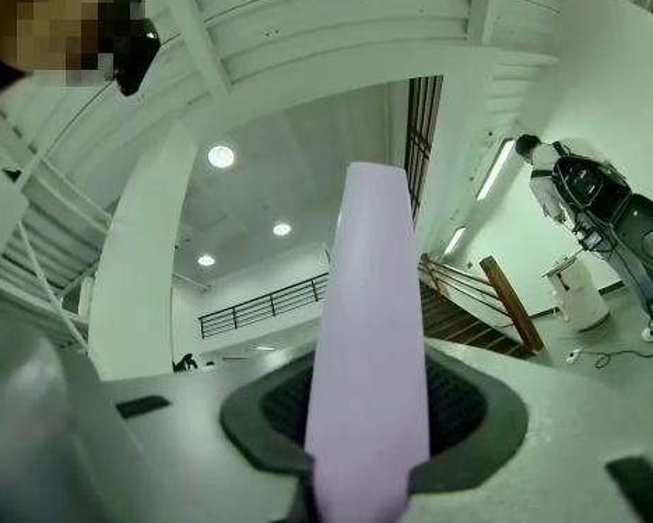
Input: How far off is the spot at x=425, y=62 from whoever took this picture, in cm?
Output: 100.5 cm
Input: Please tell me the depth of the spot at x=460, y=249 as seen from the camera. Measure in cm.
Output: 458.9 cm
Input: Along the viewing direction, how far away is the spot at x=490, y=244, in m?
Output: 3.386 m
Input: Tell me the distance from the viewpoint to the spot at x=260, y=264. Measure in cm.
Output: 792.1 cm
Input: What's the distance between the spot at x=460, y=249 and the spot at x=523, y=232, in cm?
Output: 219.2 cm
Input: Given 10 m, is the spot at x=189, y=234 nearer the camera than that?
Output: yes
